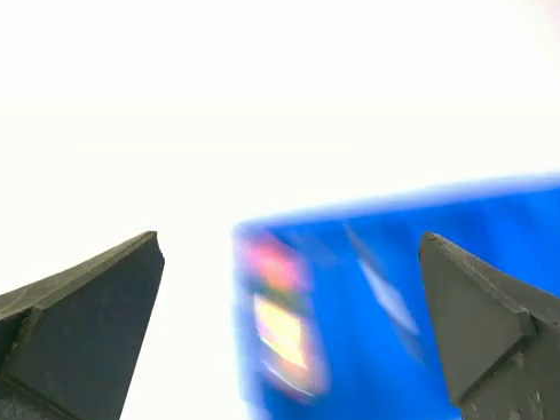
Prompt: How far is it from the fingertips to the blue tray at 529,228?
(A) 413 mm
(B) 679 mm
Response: A

